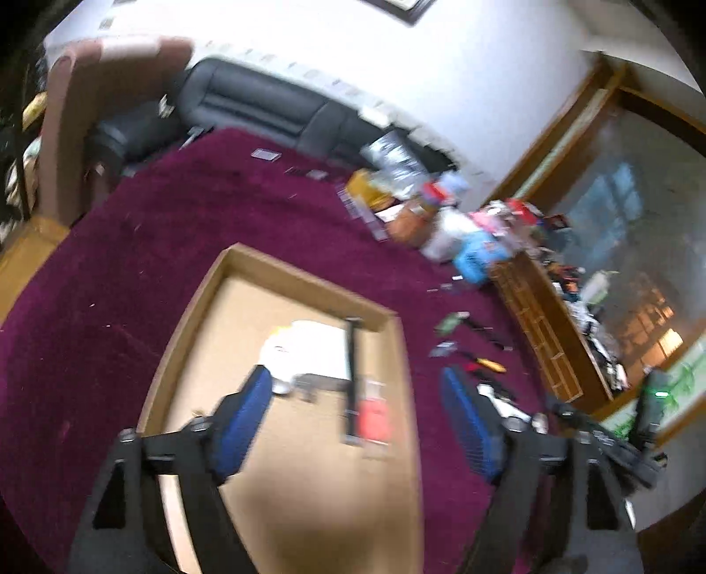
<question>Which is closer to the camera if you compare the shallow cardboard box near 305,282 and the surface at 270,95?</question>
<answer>the shallow cardboard box near 305,282</answer>
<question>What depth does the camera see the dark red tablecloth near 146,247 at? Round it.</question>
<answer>23 cm</answer>
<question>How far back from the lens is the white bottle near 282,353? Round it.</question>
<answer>22 cm</answer>
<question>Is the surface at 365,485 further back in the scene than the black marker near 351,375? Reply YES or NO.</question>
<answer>NO</answer>
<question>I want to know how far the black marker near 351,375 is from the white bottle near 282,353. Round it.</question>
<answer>8 cm</answer>
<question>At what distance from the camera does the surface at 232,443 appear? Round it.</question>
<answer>7 cm</answer>
